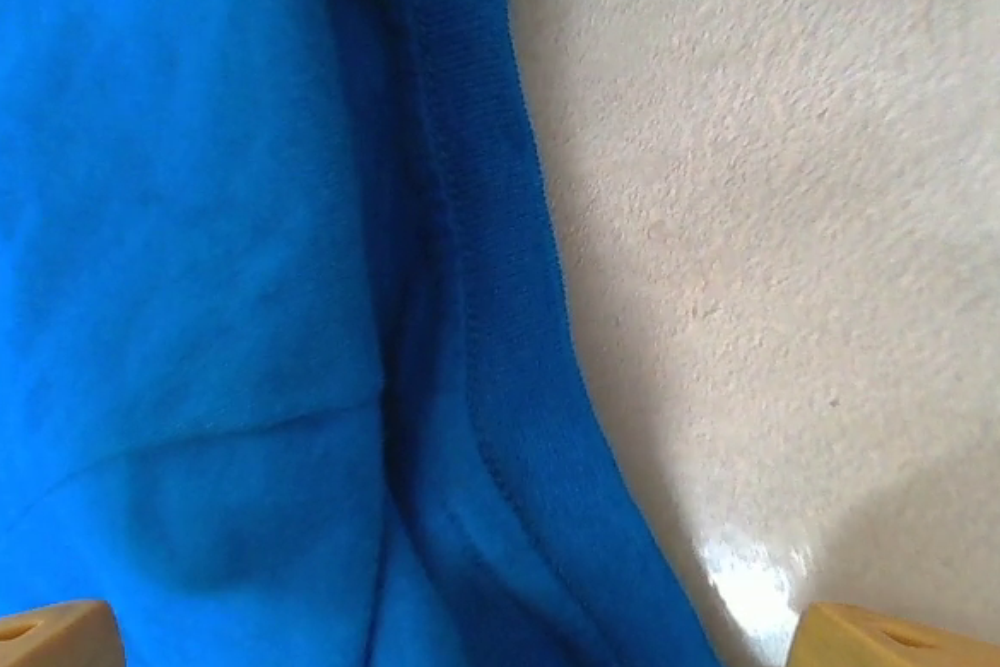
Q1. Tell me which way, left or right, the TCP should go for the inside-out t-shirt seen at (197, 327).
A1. left

